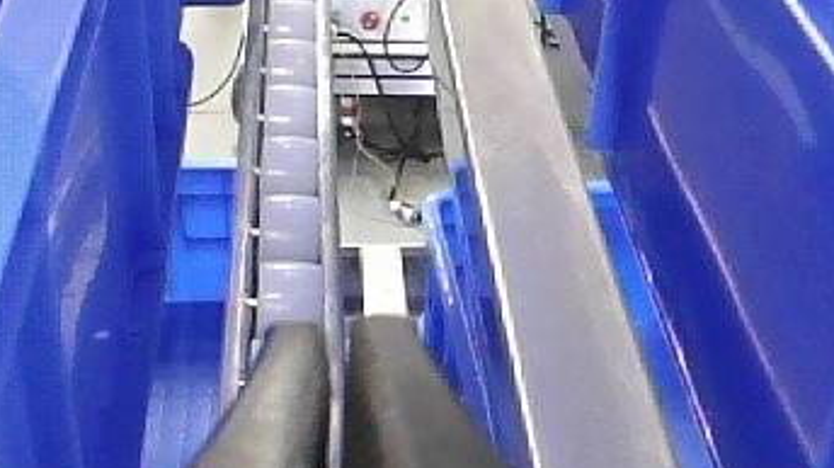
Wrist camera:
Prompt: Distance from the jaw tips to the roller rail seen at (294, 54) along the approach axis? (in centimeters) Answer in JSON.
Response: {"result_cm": 39.6}

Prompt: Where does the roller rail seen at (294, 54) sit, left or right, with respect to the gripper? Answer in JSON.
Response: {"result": "left"}

